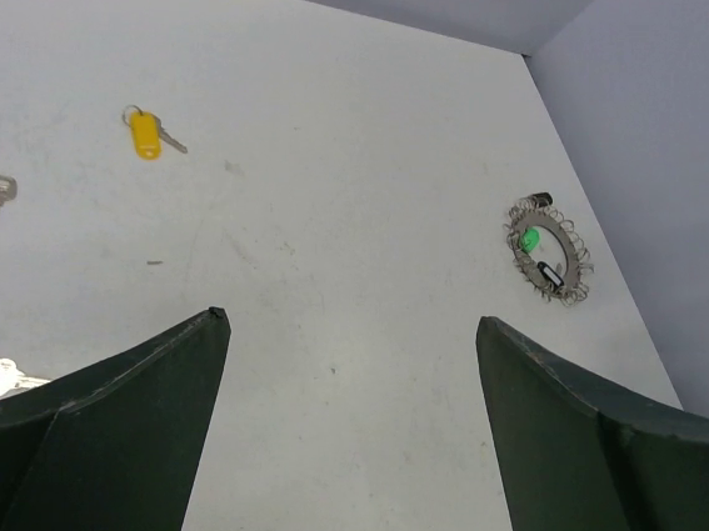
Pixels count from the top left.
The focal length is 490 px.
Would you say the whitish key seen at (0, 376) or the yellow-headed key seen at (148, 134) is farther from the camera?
The yellow-headed key
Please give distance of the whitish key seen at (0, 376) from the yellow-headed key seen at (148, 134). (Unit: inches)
9.3 in
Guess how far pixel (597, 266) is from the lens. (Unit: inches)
29.9 in
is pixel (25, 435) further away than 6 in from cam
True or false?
False
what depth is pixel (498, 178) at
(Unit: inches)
28.1 in
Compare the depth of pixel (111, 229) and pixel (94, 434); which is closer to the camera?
Pixel (94, 434)
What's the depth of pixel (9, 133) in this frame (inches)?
15.7 in
